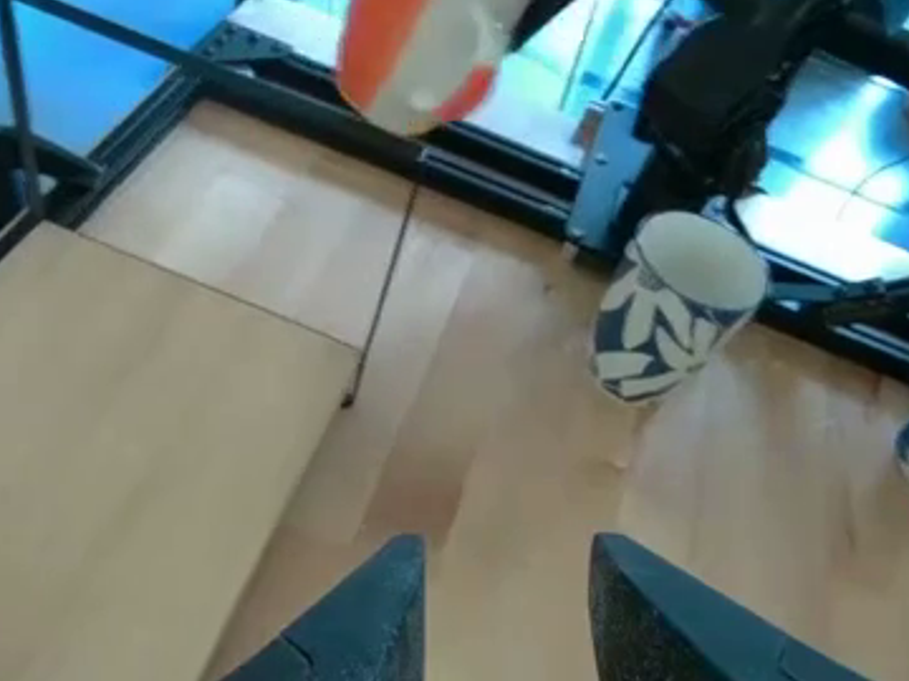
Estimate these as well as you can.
Query: Please report the left/right offset of the orange-red mug at (420, 31) from the gripper.
Result: left 0.6 inches
Query: up or down in the cam view to aim at the orange-red mug at (420, 31)
Result: up
Query: How far away along the pointing direction is the orange-red mug at (420, 31) from the gripper fingertips?
Result: 13.3 inches
